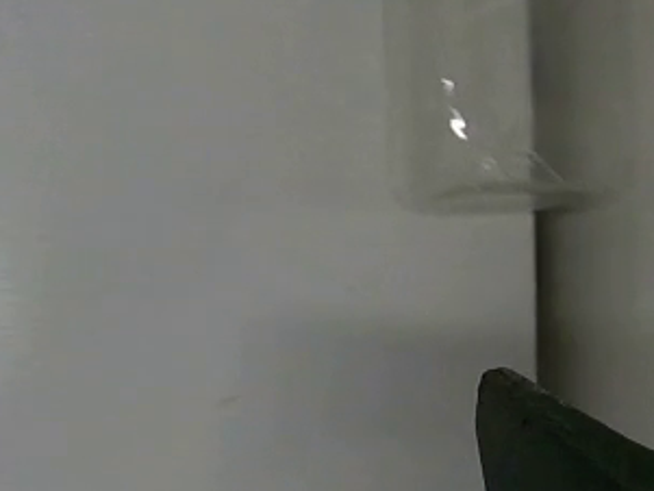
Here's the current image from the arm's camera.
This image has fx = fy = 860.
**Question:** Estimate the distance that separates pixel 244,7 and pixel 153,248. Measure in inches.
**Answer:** Roughly 3.6 in

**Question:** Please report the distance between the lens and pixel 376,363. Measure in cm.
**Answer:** Roughly 30.8 cm

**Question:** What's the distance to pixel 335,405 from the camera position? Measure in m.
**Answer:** Roughly 0.306 m

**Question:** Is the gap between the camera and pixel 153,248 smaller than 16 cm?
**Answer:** No

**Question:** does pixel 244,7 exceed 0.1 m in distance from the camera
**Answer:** Yes

